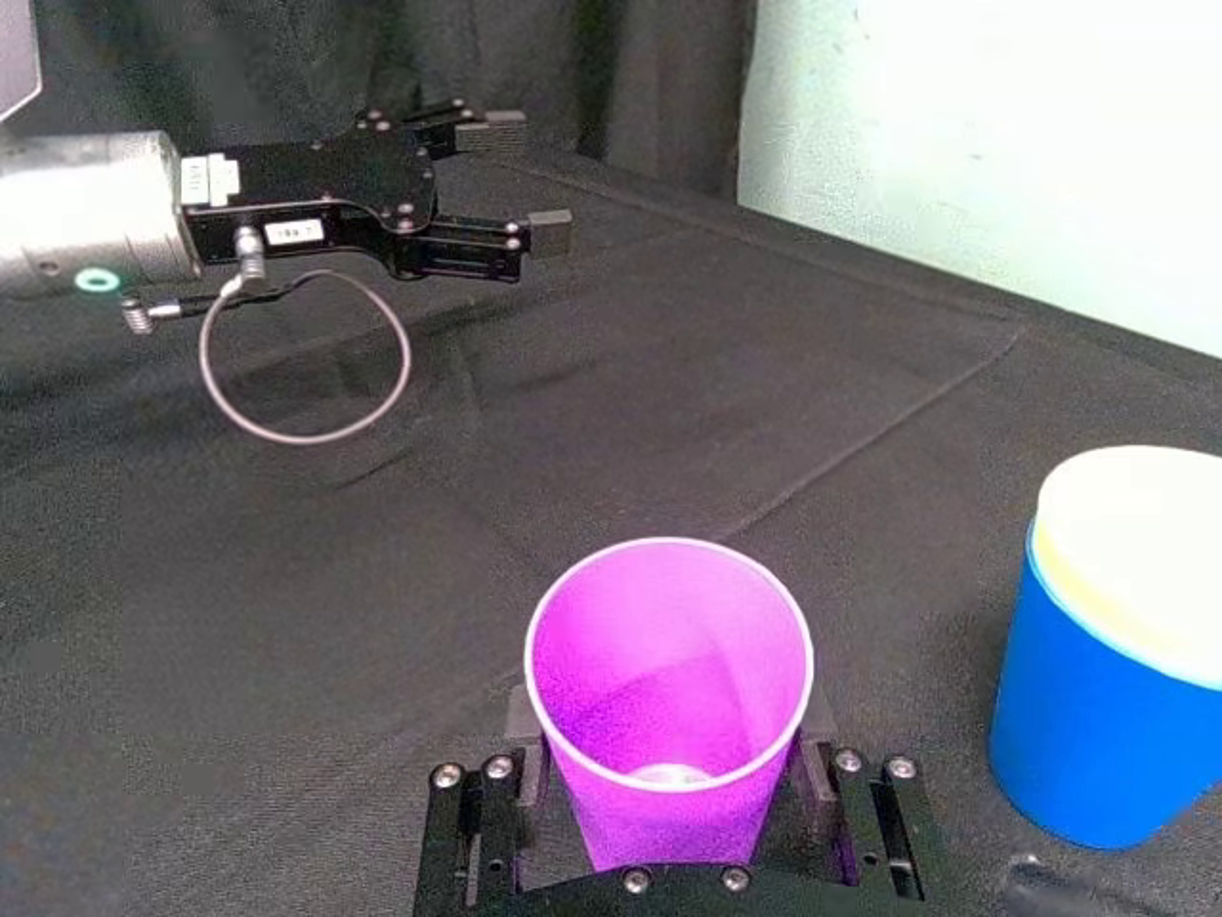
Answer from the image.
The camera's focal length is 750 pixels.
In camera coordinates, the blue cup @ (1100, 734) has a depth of 17.0 cm.
